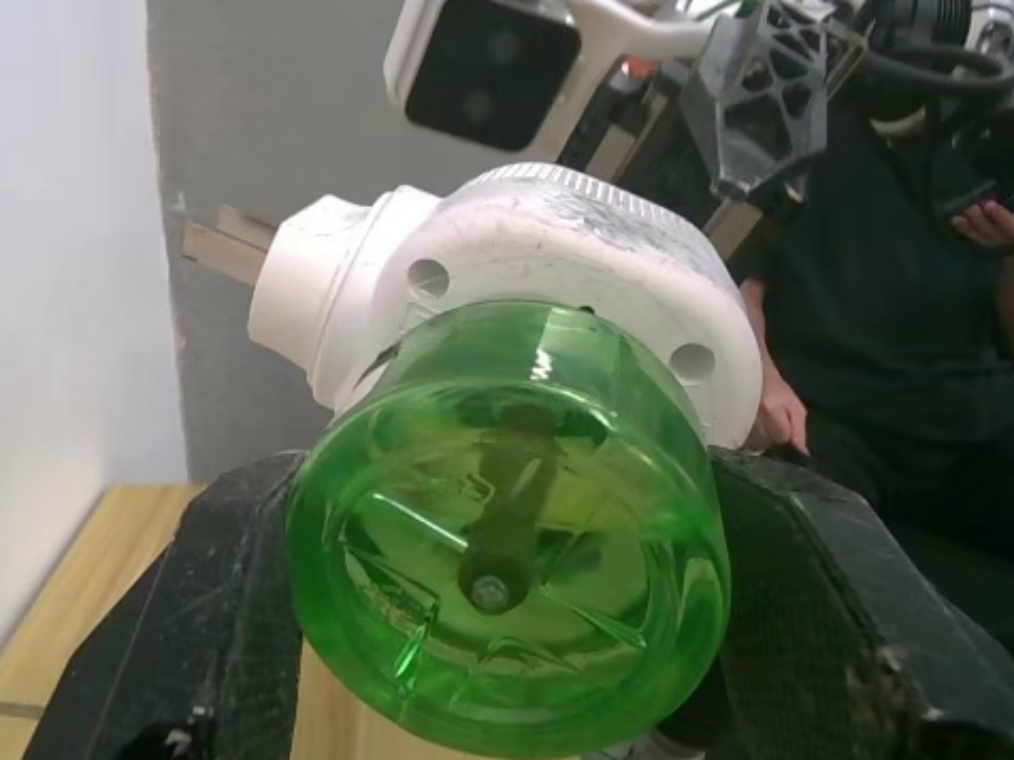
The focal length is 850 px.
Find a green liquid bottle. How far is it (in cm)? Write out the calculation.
Position in the image: (510, 569)
Edges: (461, 309), (543, 755)
Span in the image = √((543 − 461)² + (755 − 309)²) = 453 px
Real span ≈ 4.9 cm
Distance from the camera = focal length × real span / span in the image = 850 × 4.9 / 453 = 9.2 cm
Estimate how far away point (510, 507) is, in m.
0.082
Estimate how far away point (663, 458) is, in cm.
7.7
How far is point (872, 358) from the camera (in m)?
0.920
